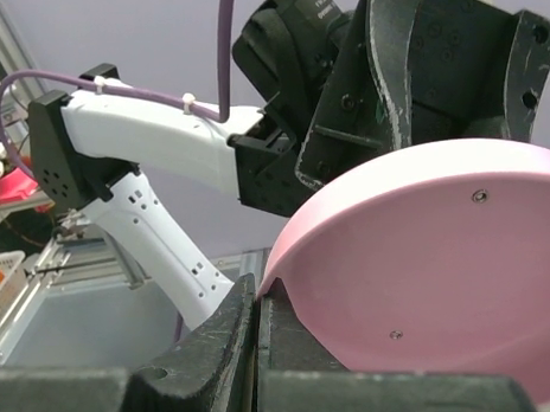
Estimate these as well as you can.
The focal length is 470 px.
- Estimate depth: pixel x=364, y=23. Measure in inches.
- About 7.8 inches.
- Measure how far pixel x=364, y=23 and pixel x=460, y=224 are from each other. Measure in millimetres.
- About 102 millimetres.
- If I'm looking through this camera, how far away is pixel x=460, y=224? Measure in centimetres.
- About 14.3 centimetres.
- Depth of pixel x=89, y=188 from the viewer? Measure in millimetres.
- About 463 millimetres.
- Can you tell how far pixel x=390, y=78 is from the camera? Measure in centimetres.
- About 17.6 centimetres.
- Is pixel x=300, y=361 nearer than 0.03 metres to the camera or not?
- No.
